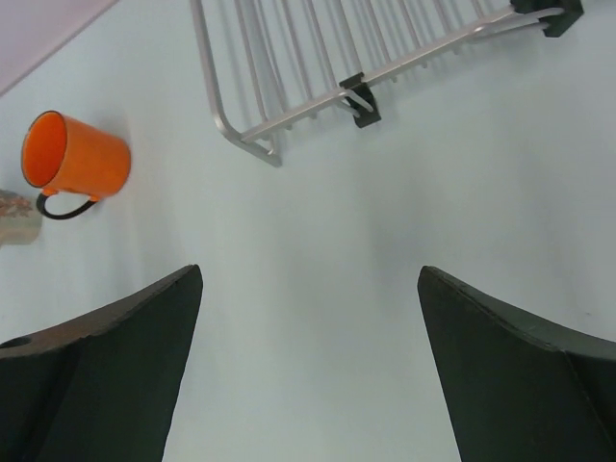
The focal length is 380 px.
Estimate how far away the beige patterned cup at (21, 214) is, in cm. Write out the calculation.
Actual span ≈ 6.8 cm
Endpoints: (21, 196), (21, 243)
Span in pixels = 243 - 196 = 47 px
Depth = focal length * actual span / span in pixels = 380 * 6.8 / 47 = 55.0 cm
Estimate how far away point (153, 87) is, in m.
0.479
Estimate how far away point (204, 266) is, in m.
0.412
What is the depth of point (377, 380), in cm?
31.8
